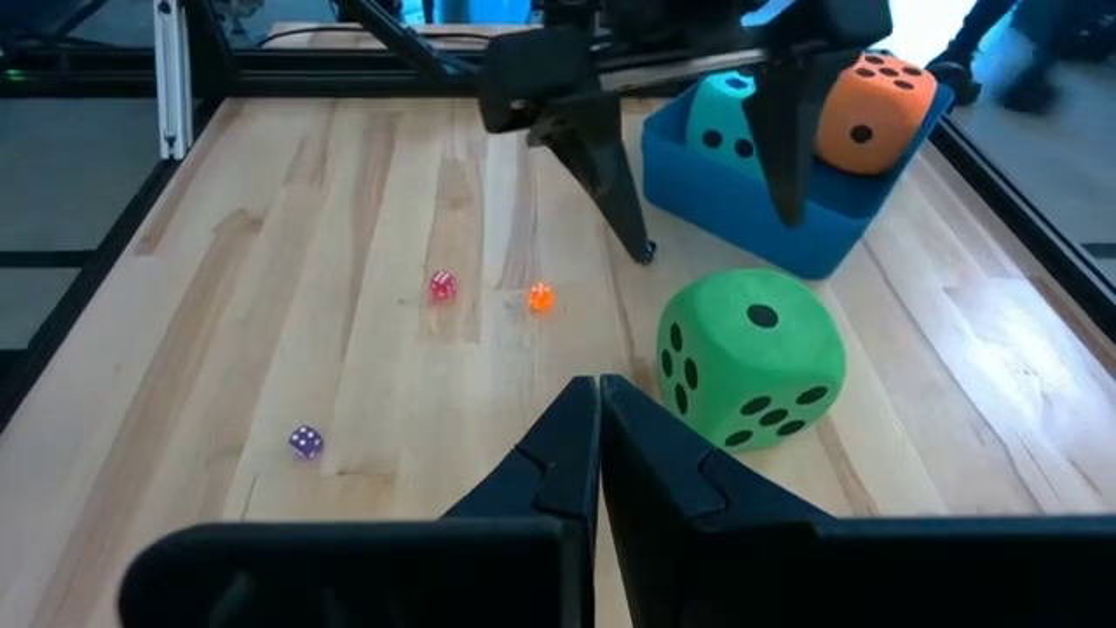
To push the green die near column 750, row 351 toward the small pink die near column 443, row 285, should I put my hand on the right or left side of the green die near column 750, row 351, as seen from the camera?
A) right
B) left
A
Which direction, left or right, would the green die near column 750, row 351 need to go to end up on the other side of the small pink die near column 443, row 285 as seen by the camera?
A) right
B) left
B
